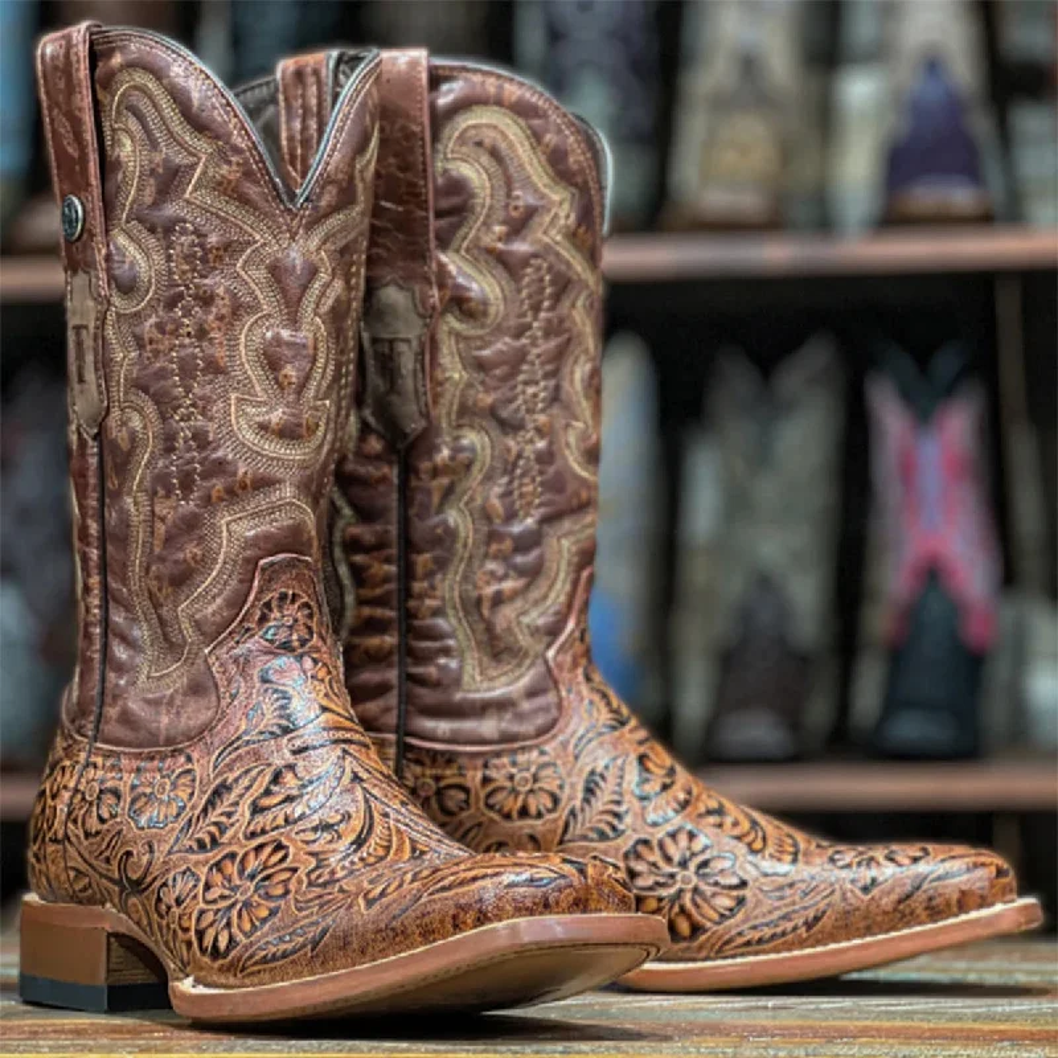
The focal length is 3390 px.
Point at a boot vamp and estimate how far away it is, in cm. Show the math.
Position in the image: (692, 841)
Endpoints: (411, 757), (1009, 899)
Size in the image = sqrt((1009 - 411)^2 + (899 - 757)^2) = 615 px
True size: about 25.8 cm
Distance = focal length * true size / size in the image = 3390 * 25.8 / 615 = 142.2 cm
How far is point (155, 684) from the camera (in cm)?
131.8
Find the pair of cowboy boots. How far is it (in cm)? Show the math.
Position in the image: (370, 581)
Endpoints: (148, 33), (521, 1001)
Size in the image = sqrt((521 - 148)^2 + (1001 - 33)^2) = 1037 px
True size: about 40.7 cm
Distance = focal length * true size / size in the image = 3390 * 40.7 / 1037 = 133.1 cm
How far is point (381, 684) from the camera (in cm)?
142.5
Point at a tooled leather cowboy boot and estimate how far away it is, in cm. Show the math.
Position in the image: (228, 597)
Endpoints: (140, 33), (315, 1009)
Size in the image = sqrt((315 - 140)^2 + (1009 - 33)^2) = 992 px
True size: about 38.3 cm
Distance = focal length * true size / size in the image = 3390 * 38.3 / 992 = 130.9 cm
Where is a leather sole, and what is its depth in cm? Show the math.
Position in the image: (363, 991)
Endpoints: (19, 975), (664, 943)
Size in the image = sqrt((664 - 19)^2 + (975 - 943)^2) = 646 px
True size: about 22.9 cm
Distance = focal length * true size / size in the image = 3390 * 22.9 / 646 = 120.2 cm
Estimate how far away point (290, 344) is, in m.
1.313
